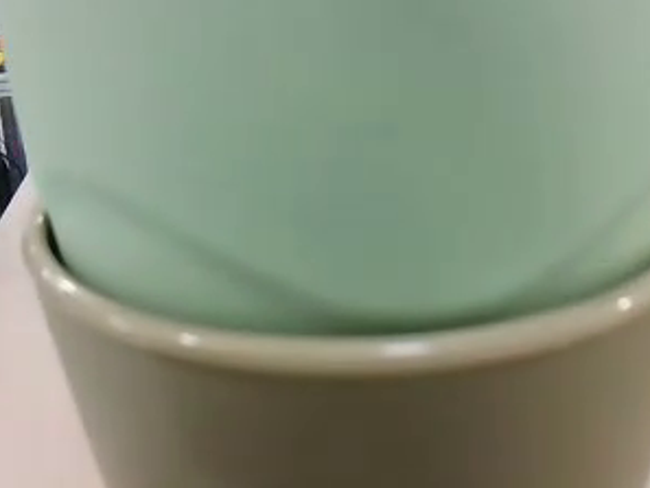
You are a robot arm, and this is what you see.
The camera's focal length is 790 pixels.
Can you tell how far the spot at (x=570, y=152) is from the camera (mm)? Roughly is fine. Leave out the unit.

61

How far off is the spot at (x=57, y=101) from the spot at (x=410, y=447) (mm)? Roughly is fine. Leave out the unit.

43

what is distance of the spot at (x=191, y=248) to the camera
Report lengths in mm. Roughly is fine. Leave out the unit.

65

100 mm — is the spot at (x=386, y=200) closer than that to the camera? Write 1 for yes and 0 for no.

1

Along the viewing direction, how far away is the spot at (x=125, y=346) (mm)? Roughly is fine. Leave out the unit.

67

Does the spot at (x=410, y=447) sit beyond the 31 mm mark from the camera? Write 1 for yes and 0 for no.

1

